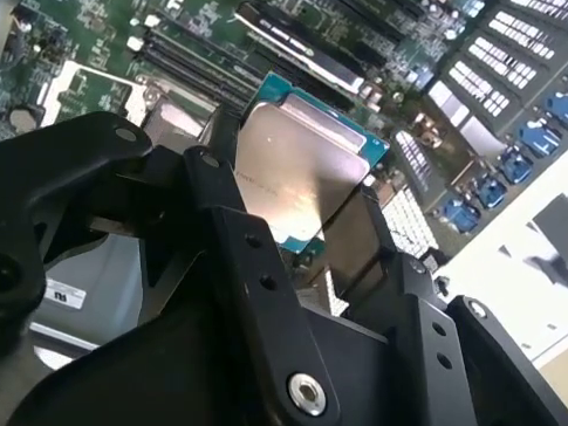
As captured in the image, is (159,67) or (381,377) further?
(159,67)

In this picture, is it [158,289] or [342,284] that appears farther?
[342,284]

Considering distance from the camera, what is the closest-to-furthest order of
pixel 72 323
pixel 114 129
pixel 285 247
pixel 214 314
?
1. pixel 214 314
2. pixel 114 129
3. pixel 285 247
4. pixel 72 323

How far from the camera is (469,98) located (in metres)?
0.304

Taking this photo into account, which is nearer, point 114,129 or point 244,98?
point 114,129

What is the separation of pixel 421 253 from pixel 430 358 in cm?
22.7

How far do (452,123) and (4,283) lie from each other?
0.969 ft

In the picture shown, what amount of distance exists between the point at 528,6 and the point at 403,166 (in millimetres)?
131

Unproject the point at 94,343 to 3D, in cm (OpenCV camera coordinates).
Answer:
(-12.4, 8.5, 30.3)

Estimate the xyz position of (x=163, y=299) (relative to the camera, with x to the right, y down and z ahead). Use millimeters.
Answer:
(-25, 18, 96)

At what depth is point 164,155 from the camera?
0.113 m

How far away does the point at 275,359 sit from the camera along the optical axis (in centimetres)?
6.6

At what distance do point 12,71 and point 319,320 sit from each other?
13.97 inches

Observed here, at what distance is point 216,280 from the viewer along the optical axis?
0.265ft

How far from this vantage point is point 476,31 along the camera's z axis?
32.9 centimetres

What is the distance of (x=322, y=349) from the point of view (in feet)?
0.269

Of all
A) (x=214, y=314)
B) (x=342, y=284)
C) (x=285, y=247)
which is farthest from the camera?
(x=285, y=247)

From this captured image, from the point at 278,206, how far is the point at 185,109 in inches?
9.31

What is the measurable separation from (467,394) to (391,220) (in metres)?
0.281

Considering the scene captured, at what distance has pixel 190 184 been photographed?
0.099 metres

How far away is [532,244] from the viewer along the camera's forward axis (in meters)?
0.474

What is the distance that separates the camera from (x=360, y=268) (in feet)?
0.430

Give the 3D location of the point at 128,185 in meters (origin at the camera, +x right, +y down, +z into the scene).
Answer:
(-0.033, -0.006, 0.098)
